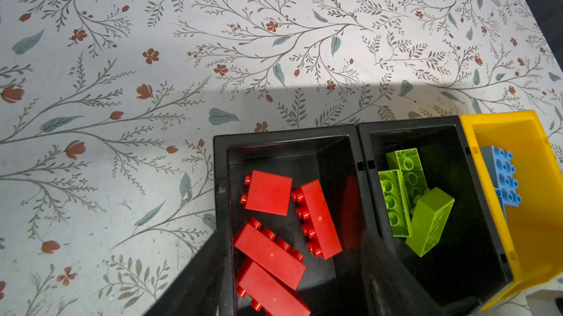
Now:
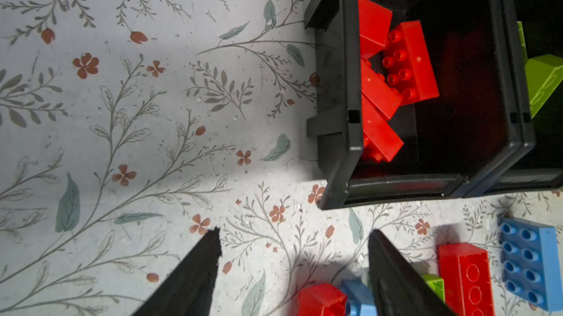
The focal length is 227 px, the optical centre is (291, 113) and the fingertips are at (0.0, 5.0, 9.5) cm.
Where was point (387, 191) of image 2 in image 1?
out of view
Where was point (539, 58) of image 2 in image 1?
[429, 194]
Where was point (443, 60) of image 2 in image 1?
[345, 211]
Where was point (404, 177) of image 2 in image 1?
out of view
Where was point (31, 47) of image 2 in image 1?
out of view
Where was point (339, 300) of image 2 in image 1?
out of view
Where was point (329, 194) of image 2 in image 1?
out of view
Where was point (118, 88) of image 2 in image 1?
[24, 309]
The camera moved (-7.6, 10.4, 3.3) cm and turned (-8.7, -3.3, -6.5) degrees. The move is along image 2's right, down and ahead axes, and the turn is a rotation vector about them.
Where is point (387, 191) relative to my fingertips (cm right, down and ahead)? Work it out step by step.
Match in image 1: out of view, so can't triangulate
Estimated depth: about 16.5 cm
Right of the camera: about 7.0 cm
Down from the camera: about 5.3 cm
From the fingertips = (right, down, depth) - fingertips = (7.0, 5.3, 16.5) - (0.0, 5.0, 9.5) = (7.0, 0.3, 7.0) cm
If I closed now, would that point be between the fingertips? no
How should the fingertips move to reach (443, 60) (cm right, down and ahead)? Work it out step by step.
Match in image 1: (345, 211)
Lens distortion: small, but non-square pixels can throw off triangulation
Estimated depth: about 18.8 cm
Right of the camera: about 12.6 cm
Down from the camera: about -4.1 cm
From the fingertips = (right, down, depth) - fingertips = (12.6, -4.1, 18.8) - (0.0, 5.0, 9.5) = (12.6, -9.1, 9.3) cm
If I closed now, would that point be between the fingertips? no
